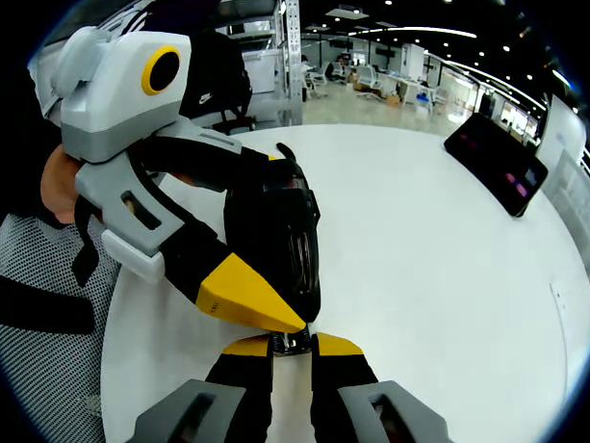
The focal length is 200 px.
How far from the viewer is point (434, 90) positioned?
2996mm

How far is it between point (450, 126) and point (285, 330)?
426.0 cm

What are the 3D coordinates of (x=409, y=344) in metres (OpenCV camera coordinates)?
(0.085, 0.089, 0.113)

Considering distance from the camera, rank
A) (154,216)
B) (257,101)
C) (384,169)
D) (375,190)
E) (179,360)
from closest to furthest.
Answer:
(154,216) < (179,360) < (375,190) < (384,169) < (257,101)

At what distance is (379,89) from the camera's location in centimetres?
326.1

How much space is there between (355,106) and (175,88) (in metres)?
3.42

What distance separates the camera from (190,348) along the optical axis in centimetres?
11.7

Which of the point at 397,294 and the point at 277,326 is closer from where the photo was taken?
the point at 277,326

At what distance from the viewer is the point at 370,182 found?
242mm

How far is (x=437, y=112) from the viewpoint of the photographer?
309.4 cm

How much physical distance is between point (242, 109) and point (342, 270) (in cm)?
96.0

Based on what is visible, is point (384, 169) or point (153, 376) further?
point (384, 169)

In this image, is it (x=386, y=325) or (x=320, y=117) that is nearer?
(x=386, y=325)

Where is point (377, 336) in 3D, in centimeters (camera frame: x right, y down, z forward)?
(6.0, 8.2, 12.1)

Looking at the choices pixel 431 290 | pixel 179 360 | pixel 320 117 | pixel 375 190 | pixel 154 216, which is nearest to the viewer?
pixel 154 216

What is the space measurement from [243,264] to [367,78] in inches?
184.63

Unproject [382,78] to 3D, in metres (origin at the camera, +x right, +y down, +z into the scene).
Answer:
(1.763, -2.925, 3.108)

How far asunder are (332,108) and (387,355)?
10.501ft

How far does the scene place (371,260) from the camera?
0.17m

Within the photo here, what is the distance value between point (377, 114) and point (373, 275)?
316.5 cm

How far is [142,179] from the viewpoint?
86 millimetres

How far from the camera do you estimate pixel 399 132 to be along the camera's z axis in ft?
1.25

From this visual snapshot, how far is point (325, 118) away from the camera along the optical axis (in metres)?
2.32
